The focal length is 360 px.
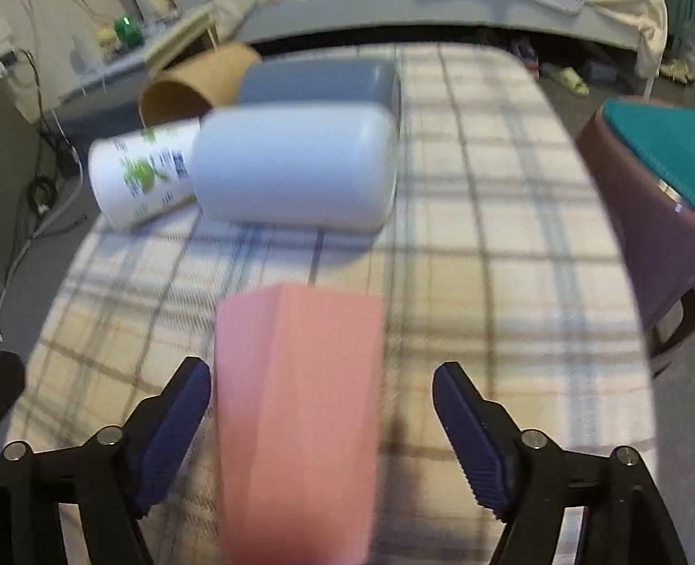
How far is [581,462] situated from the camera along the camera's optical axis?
2.66 inches

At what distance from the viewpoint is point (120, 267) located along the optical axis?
222mm

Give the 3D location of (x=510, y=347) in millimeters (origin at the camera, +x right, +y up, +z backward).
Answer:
(78, -31, -158)

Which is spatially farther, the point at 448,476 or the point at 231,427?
the point at 448,476

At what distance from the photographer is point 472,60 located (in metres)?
0.315

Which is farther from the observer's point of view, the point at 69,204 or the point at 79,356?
the point at 69,204

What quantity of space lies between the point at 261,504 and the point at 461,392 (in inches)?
2.70

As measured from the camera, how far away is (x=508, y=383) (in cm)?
14.9

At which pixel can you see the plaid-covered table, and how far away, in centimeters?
[498,249], 18.7 centimeters

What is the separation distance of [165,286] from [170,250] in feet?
0.096

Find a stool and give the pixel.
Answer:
(674,173)

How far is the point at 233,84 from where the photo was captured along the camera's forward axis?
0.754 feet

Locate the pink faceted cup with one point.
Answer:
(296, 431)

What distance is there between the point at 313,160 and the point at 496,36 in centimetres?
153.7

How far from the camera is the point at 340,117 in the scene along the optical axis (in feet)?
0.537

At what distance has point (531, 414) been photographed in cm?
13.9

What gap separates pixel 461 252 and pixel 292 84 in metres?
0.144

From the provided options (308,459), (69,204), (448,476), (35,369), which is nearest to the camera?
(308,459)

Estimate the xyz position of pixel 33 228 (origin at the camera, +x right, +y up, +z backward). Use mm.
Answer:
(-736, 121, -604)

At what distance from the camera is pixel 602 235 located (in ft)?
0.593
